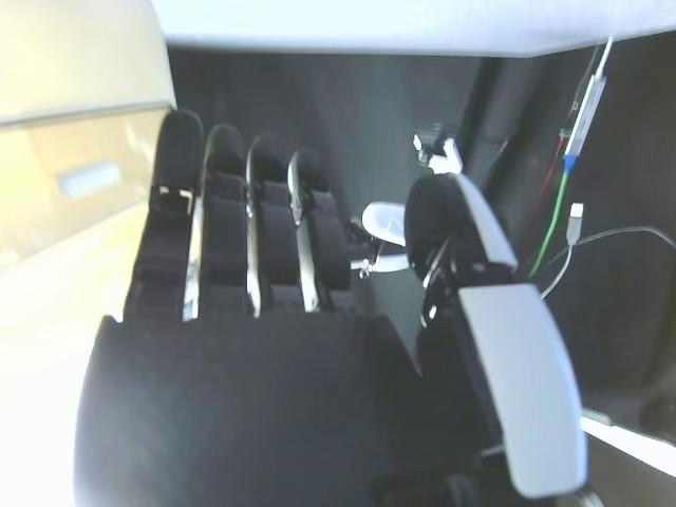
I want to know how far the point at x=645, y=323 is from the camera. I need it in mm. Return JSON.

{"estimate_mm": 975}

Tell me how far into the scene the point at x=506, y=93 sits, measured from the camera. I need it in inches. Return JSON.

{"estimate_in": 28.9}

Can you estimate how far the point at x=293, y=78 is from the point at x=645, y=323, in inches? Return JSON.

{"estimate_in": 48.6}

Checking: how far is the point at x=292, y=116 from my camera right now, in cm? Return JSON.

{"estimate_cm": 84.5}

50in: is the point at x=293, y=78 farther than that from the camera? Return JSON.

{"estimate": false}

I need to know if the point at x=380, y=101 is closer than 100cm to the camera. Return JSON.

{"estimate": true}

